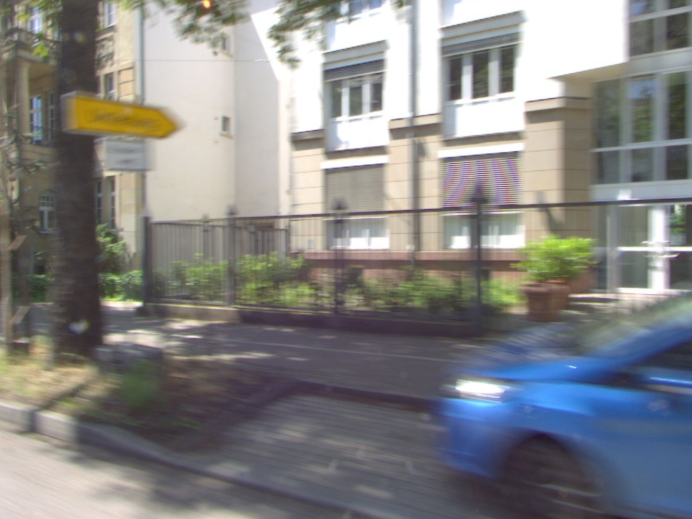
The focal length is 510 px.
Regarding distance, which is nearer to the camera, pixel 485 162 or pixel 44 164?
pixel 485 162

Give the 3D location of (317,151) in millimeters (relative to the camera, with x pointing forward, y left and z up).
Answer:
(16083, 916, 3250)

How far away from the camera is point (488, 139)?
1358 cm

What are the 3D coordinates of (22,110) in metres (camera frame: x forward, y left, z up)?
(6.54, 4.20, 1.85)

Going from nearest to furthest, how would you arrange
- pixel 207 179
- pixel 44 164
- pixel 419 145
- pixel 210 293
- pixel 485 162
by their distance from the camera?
pixel 210 293 → pixel 419 145 → pixel 485 162 → pixel 44 164 → pixel 207 179

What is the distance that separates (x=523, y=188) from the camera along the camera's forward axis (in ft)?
43.3

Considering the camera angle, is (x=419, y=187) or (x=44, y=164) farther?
(x=44, y=164)

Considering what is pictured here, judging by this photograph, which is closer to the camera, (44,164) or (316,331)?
(316,331)

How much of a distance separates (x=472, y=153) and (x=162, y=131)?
9.80 m

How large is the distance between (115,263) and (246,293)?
10604 mm

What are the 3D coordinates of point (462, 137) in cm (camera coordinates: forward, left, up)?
(1387, -313, 315)

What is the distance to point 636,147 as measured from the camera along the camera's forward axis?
12529 mm

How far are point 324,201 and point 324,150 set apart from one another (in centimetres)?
153

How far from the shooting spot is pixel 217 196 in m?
24.1

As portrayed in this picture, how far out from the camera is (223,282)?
1054 cm

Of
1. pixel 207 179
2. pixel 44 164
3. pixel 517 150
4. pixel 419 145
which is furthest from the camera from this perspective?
pixel 207 179

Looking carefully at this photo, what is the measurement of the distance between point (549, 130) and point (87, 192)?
35.8ft

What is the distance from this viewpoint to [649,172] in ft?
44.5

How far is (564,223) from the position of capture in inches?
505

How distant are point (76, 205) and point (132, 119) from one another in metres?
1.24

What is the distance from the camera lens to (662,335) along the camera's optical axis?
10.2 feet

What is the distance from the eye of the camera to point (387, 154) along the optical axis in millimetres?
14952

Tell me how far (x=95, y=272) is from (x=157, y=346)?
6.74ft
